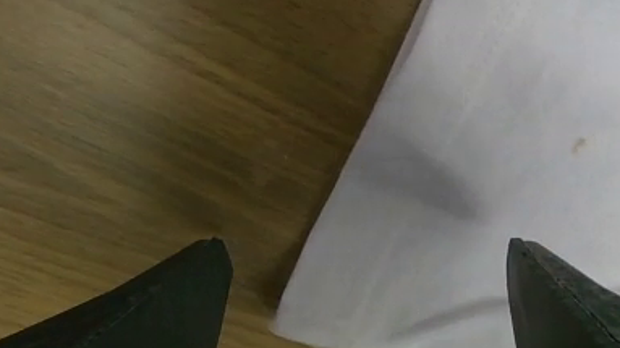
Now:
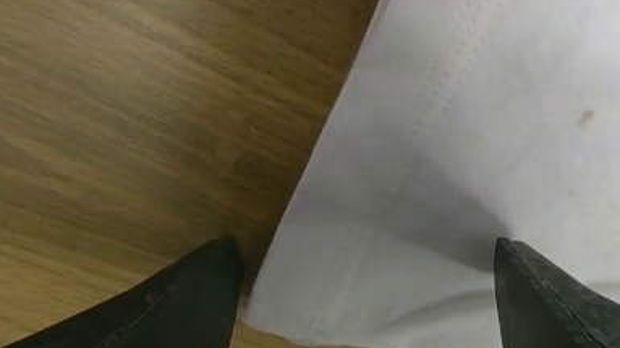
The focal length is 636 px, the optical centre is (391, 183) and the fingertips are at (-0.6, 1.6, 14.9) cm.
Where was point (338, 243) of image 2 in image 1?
[359, 257]
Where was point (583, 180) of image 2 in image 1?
[576, 200]
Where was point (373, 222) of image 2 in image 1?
[392, 237]
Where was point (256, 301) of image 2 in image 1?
[284, 311]
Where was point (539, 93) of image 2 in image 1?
[539, 123]
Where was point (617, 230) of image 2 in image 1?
[605, 243]
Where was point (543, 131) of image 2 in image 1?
[541, 157]
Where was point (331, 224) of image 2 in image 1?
[354, 239]
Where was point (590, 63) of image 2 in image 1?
[583, 99]
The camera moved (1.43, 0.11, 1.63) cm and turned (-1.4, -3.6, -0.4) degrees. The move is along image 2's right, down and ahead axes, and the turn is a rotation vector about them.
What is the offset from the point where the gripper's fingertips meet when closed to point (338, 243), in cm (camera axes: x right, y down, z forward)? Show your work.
Match in image 1: (359, 257)
Lens distortion: small
Corrected for the turn = (359, 257) rotated by (1.4, 3.6, 0.4) degrees = (399, 241)
Shift in x = 399 - 338 = 61 px
Pixels from centre = 399 - 391 = 8 px
Depth = (focal length · move right - pixels from centre · move ahead) / shift = (636 · 1.43 - 8 · 1.63) / 61 = (909.48 - 13.04) / 61 = 896.44 / 61 = 14.7 cm
Right of the camera = (x - centre x) · depth / focal length = (338 - 391) · 14.7 / 636 = -1.2 cm
Down from the camera = (y - centre y) · depth / focal length = (243 - 183) · 14.7 / 636 = 1.4 cm
From the fingertips = (right, down, depth) - fingertips = (-1.2, 1.4, 14.7) - (-0.6, 1.6, 14.9) = (-0.6, -0.2, -0.2) cm
Is that point where the fingertips would close? yes
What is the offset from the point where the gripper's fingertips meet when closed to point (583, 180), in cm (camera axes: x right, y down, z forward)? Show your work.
Match in image 1: (576, 200)
Lens distortion: small
Corrected for the turn = (576, 200) rotated by (1.4, 3.6, 0.4) degrees = (620, 186)
Shift in x = 620 - 583 = 37 px
Pixels from centre = 620 - 391 = 229 px
Depth = (focal length · move right - pixels from centre · move ahead) / shift = (636 · 1.43 - 229 · 1.63) / 37 = (909.48 - 373.27) / 37 = 536.21 / 37 = 14.5 cm
Right of the camera = (x - centre x) · depth / focal length = (583 - 391) · 14.5 / 636 = 4.4 cm
Down from the camera = (y - centre y) · depth / focal length = (180 - 183) · 14.5 / 636 = -0.1 cm
From the fingertips = (right, down, depth) - fingertips = (4.4, -0.1, 14.5) - (-0.6, 1.6, 14.9) = (5.0, -1.7, -0.4) cm
Is that point where the fingertips would close? maybe
